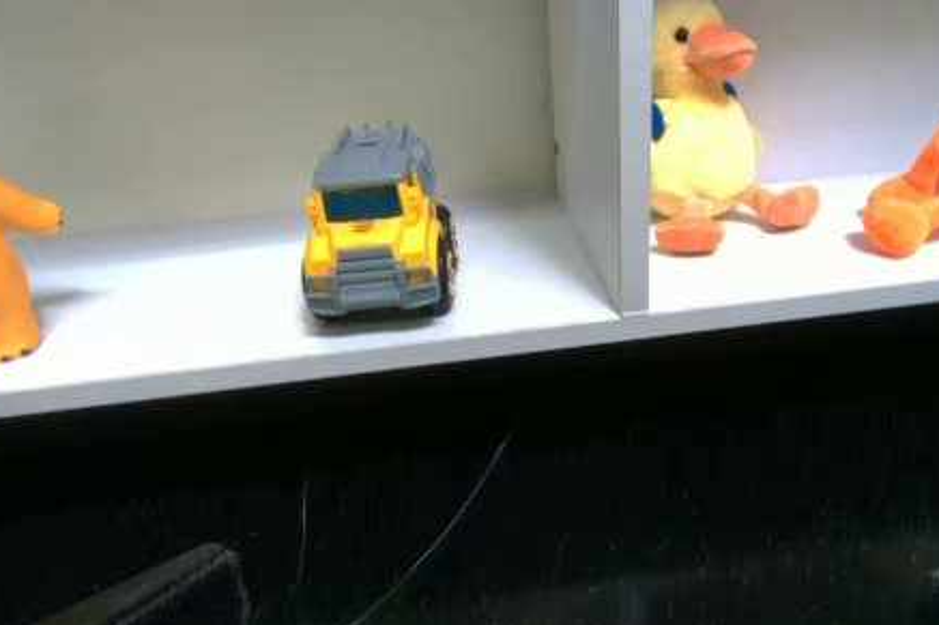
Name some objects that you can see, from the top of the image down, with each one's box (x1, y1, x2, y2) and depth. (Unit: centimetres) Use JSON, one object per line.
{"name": "yellow duck plush toy", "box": [651, 0, 819, 256], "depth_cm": 35.0}
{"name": "yellow toy truck", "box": [303, 122, 460, 322], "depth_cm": 29.3}

